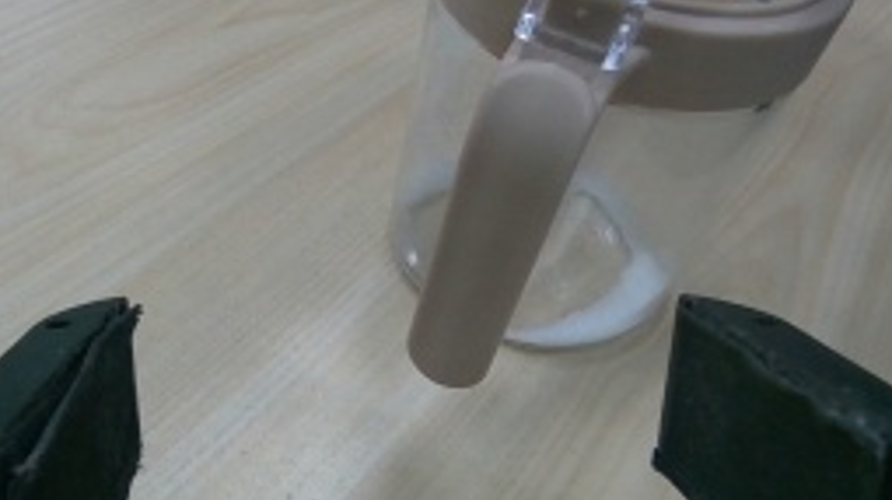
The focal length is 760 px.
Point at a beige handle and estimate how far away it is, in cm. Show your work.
Position in the image: (540, 103)
Opposite edges: (454, 198), (544, 237)
Apparent size = sqrt((544 - 454)^2 + (237 - 198)^2) = 98 px
Physical size ≈ 1.6 cm
Distance = focal length * physical size / apparent size = 760 * 1.6 / 98 = 12.4 cm
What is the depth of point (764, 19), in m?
0.127
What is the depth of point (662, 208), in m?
0.164
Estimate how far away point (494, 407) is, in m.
0.182
